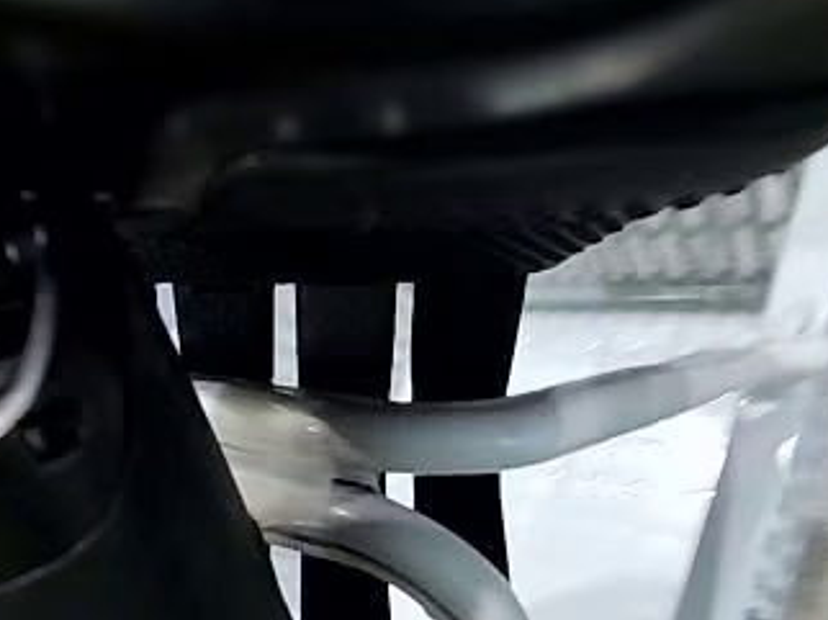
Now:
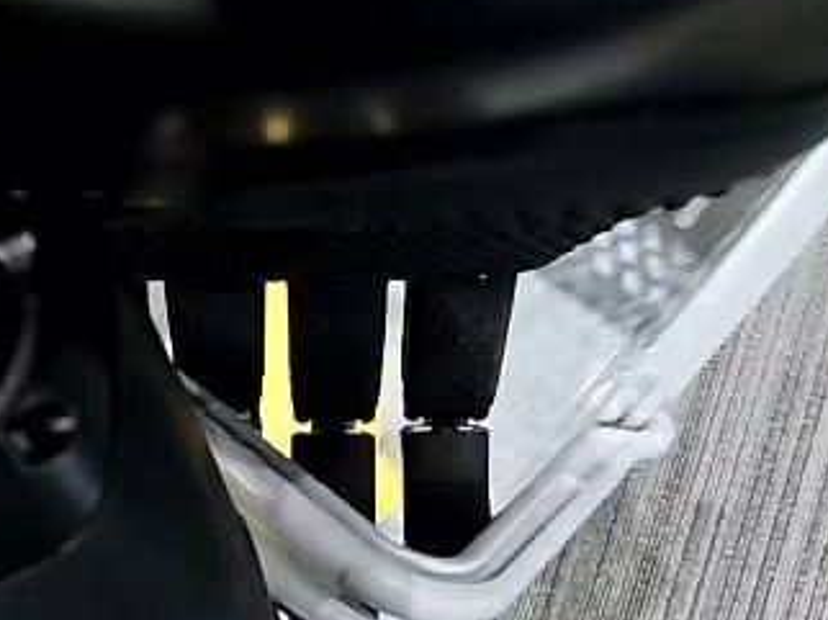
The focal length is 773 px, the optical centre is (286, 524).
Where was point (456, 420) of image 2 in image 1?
moved
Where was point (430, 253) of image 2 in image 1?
on the gripper
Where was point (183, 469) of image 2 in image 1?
on the gripper
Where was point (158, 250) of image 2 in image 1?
on the gripper
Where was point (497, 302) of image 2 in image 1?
on the gripper
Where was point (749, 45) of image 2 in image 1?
on the gripper
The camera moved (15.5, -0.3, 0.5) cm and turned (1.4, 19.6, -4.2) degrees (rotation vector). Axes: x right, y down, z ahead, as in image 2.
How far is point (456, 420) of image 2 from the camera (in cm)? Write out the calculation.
Same point in image 1: it moved, so can't triangulate
Depth ≈ 12.0 cm
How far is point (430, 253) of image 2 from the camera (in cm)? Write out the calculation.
Same point in image 1: it moves with the camera, so can't triangulate
Depth ≈ 7.3 cm
